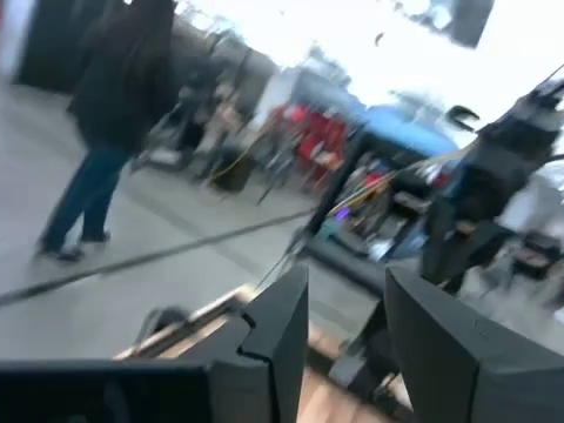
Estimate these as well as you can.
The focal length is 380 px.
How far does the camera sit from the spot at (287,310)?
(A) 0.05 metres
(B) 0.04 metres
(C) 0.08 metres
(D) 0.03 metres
C
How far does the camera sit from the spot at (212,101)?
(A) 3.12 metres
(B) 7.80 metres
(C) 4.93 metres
C
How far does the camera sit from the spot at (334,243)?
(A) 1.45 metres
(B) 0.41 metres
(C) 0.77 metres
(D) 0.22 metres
A
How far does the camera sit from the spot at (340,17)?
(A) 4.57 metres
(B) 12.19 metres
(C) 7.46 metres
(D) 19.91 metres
A
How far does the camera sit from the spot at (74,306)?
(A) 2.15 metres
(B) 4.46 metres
A
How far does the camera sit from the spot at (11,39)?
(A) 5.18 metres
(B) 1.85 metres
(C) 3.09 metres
A
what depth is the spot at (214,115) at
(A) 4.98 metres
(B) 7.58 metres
A
